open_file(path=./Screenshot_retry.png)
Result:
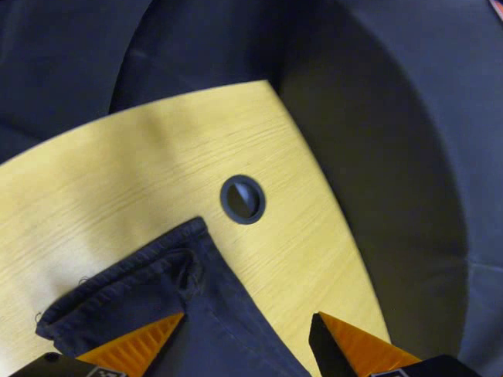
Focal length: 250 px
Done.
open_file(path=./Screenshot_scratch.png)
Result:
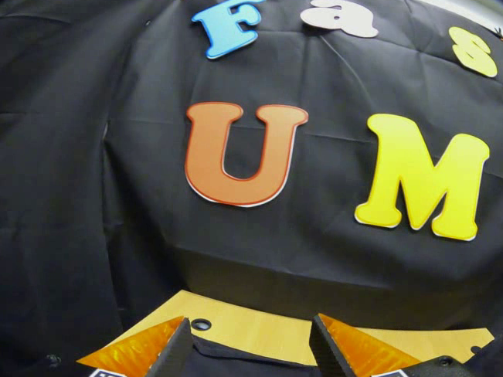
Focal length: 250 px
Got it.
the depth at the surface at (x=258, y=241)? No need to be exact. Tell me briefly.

About 23 inches.

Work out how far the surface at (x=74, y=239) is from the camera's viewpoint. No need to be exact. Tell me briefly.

Roughly 23 inches from the viewpoint.

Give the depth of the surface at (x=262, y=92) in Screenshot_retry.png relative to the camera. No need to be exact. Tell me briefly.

Roughly 12 inches from the viewpoint.

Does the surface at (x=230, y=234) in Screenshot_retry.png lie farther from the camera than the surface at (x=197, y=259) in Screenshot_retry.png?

yes

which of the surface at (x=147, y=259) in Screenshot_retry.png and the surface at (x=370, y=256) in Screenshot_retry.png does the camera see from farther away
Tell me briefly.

The surface at (x=370, y=256) in Screenshot_retry.png lies farther out.

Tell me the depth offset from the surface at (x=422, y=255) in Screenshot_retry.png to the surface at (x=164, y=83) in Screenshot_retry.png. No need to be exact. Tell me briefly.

It's 8 inches farther away.

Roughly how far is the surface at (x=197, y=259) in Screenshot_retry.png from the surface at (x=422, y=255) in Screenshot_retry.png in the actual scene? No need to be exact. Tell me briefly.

approx 11 inches

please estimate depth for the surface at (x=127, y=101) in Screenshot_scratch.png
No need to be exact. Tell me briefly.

The camera is 25 inches from the surface at (x=127, y=101) in Screenshot_scratch.png.

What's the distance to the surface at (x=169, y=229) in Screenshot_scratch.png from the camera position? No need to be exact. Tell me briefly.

It's about 25 inches away.

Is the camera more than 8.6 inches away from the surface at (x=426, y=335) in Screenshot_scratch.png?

yes

